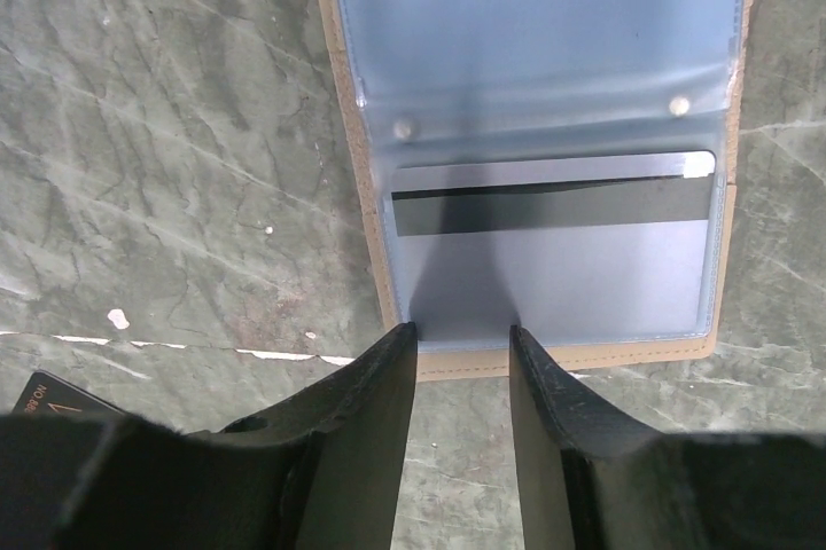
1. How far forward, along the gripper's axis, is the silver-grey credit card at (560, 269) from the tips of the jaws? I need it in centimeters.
1.2 cm.
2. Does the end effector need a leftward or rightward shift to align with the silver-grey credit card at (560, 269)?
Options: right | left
right
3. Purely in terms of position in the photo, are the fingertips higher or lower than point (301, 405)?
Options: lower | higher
higher
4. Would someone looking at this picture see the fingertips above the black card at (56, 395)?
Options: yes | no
yes
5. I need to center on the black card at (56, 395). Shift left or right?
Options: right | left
left
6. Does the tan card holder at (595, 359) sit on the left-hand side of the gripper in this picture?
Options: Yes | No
No
